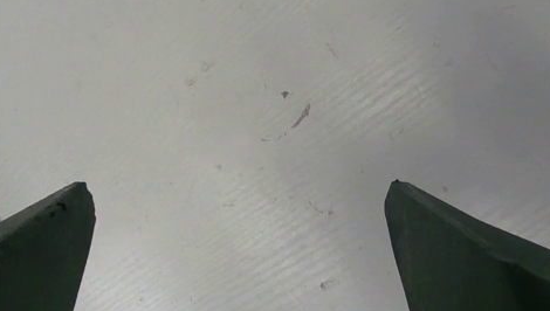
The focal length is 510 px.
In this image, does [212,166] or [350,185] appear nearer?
[350,185]

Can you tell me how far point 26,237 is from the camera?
0.101 metres

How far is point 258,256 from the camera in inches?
12.13

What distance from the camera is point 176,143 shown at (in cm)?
31.8

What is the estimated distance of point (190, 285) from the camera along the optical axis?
1.065 ft

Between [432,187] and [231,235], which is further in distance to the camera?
[231,235]

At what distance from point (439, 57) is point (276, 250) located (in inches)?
5.60

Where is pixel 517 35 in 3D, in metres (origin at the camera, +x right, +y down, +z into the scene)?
(0.120, -0.060, 0.255)

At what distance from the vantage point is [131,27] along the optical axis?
0.320 metres

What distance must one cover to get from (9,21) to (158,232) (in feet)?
0.620

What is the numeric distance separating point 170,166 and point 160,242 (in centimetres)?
5.1

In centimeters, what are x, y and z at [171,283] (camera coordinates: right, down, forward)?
(-6.8, 8.3, 32.9)

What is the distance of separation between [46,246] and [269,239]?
0.661 ft

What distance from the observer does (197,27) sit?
1.006 ft

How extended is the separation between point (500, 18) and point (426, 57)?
40mm

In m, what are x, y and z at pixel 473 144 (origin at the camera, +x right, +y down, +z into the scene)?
(0.102, -0.006, 0.266)

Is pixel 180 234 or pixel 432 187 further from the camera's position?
pixel 180 234

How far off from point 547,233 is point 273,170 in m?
0.145

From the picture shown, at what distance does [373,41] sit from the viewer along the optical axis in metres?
0.276

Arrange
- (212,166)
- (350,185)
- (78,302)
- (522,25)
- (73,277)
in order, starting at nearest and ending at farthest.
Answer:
(73,277), (522,25), (350,185), (212,166), (78,302)

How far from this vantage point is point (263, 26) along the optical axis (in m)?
0.294

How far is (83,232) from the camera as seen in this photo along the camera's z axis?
0.138 m

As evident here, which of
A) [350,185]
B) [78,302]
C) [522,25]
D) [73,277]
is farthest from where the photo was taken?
[78,302]
